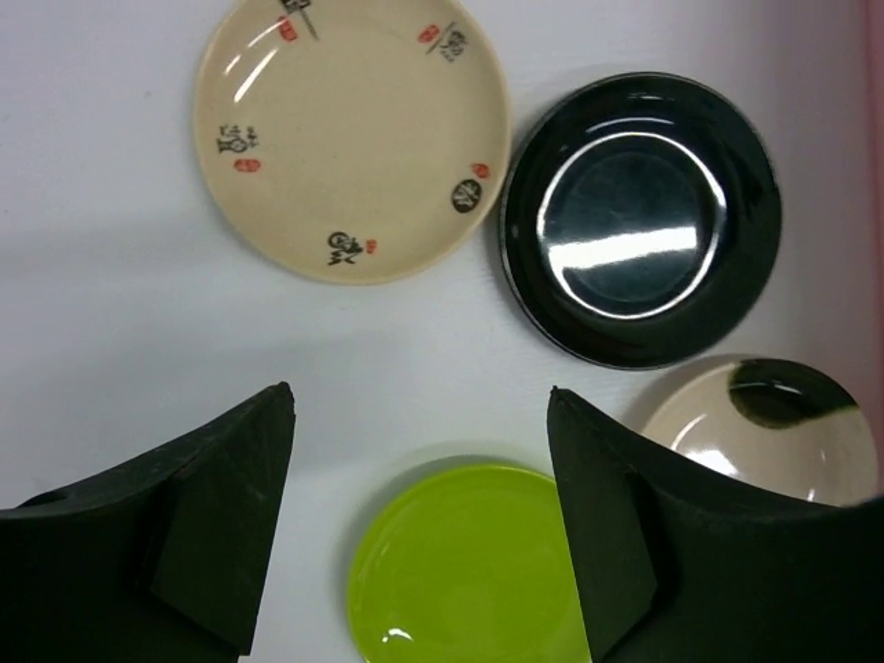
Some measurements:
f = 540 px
Which side of the black plate @ [640, 213] do I nudge, right or left, so it ends up farther from the middle of the image?

left

Which side of the image centre has room free of the black plate @ [640, 213], left or right?

left

